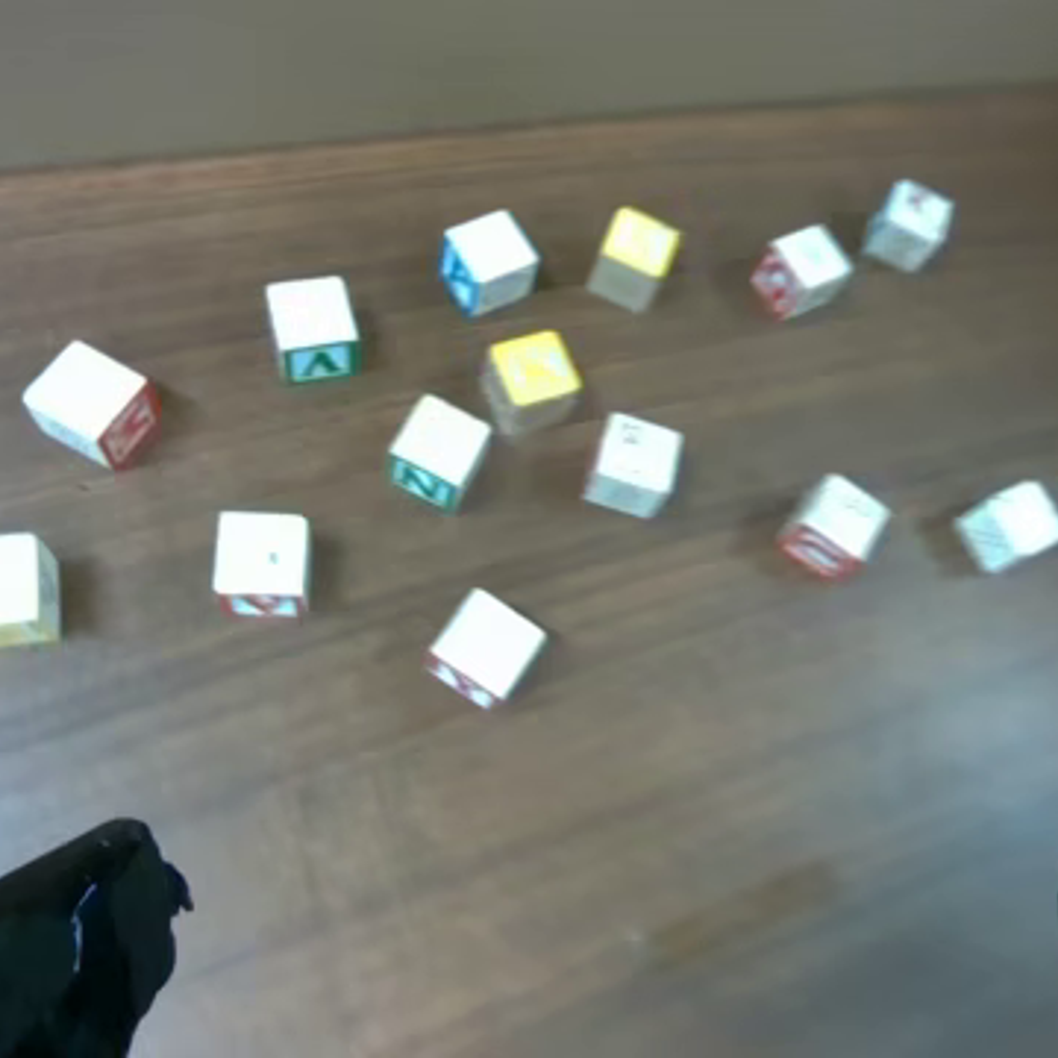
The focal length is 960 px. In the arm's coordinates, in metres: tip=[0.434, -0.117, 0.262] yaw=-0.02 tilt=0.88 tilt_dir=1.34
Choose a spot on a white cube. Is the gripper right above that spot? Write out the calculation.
White cube: at (86, 398)
Spot straight below the gripper: (440, 913)
Offset right in the picture ≈ -0.142 m
Offset up in the picture ≈ 0.169 m
Picture right, in the arm's axes = (cos(yaw), sin(yaw)) = (cos(-0.02), sin(-0.02)) = (1.000, -0.020)
Picture up, in the arm's axes = (-sin(yaw), cos(yaw)) = (0.020, 1.000)
Move = offset right * picture right + offset up * picture up = -0.142 * (1.000, -0.020) + 0.169 * (0.020, 1.000) = (-0.139, 0.172) m
Goal = tip + move = (0.434, -0.117) + (-0.139, 0.172) = (0.295, 0.055) m
Distance to move = sqrt((-0.139)^2 + 0.172^2) = 0.221 m
Lined up (within 0.02 m)? 0.221 >= 0.02, so no
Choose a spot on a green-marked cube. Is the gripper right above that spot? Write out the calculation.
Green-marked cube: at (310, 304)
Spot straight below the gripper: (440, 913)
Offset right in the picture ≈ -0.072 m
Offset up in the picture ≈ 0.223 m
Picture right, in the arm's axes = (cos(yaw), sin(yaw)) = (cos(-0.02), sin(-0.02)) = (1.000, -0.020)
Picture up, in the arm's axes = (-sin(yaw), cos(yaw)) = (0.020, 1.000)
Move = offset right * picture right + offset up * picture up = -0.072 * (1.000, -0.020) + 0.223 * (0.020, 1.000) = (-0.068, 0.224) m
Goal = tip + move = (0.434, -0.117) + (-0.068, 0.224) = (0.366, 0.107) m
Distance to move = sqrt((-0.068)^2 + 0.224^2) = 0.234 m
Lined up (within 0.02 m)? 0.234 >= 0.02, so no
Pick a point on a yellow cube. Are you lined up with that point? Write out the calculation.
Yellow cube: at (642, 239)
Spot straight below the gripper: (440, 913)
Offset right in the picture ≈ 0.063 m
Offset up in the picture ≈ 0.283 m
Picture right, in the arm's axes = (cos(yaw), sin(yaw)) = (cos(-0.02), sin(-0.02)) = (1.000, -0.020)
Picture up, in the arm's axes = (-sin(yaw), cos(yaw)) = (0.020, 1.000)
Move = offset right * picture right + offset up * picture up = 0.063 * (1.000, -0.020) + 0.283 * (0.020, 1.000) = (0.069, 0.282) m
Goal = tip + move = (0.434, -0.117) + (0.069, 0.282) = (0.503, 0.165) m
Distance to move = sqrt(0.069^2 + 0.282^2) = 0.290 m
Lined up (within 0.02 m)? 0.290 >= 0.02, so no
